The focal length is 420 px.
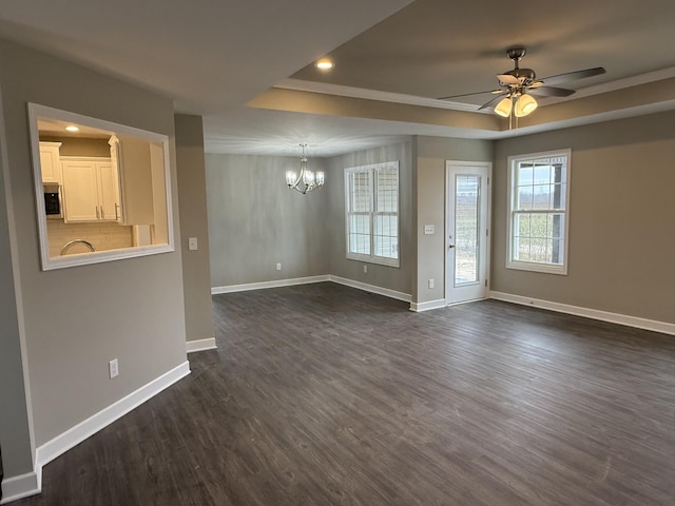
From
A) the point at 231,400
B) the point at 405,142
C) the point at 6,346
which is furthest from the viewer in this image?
the point at 405,142

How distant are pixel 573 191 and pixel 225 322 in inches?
198

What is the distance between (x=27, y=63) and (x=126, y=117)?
0.79 metres

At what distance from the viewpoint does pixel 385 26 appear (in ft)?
9.64

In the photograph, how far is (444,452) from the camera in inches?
104

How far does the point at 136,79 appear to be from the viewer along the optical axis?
312 cm

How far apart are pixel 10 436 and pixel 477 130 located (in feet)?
18.7

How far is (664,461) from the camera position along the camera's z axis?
250 centimetres

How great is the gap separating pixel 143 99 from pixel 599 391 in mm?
4372

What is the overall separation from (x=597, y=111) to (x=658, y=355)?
8.97 feet

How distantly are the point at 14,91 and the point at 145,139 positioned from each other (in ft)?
3.75

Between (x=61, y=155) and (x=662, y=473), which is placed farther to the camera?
(x=61, y=155)

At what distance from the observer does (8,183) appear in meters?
2.29

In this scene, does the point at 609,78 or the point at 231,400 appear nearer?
the point at 231,400

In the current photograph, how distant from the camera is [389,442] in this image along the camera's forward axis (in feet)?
9.08

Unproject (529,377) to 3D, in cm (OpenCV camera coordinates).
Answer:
(169, 110, 372)

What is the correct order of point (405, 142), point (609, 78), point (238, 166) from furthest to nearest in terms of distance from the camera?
point (238, 166), point (405, 142), point (609, 78)

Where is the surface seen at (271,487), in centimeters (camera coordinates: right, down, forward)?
(-37, 130, 235)

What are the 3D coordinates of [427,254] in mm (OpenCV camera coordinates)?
(1315, 23, 6180)

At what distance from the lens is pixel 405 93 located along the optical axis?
15.6 ft

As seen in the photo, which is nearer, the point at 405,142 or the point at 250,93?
the point at 250,93

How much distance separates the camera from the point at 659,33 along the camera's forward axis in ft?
10.5

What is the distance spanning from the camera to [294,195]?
8328 millimetres
